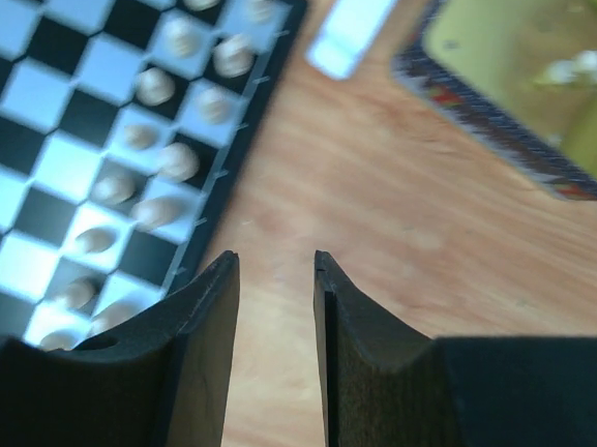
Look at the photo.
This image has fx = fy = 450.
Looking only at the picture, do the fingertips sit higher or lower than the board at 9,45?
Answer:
Lower.
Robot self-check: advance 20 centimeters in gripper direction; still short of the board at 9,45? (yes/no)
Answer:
No.
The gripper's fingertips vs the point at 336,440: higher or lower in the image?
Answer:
Higher.
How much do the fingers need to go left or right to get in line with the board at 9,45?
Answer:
Left 15.8 centimeters.
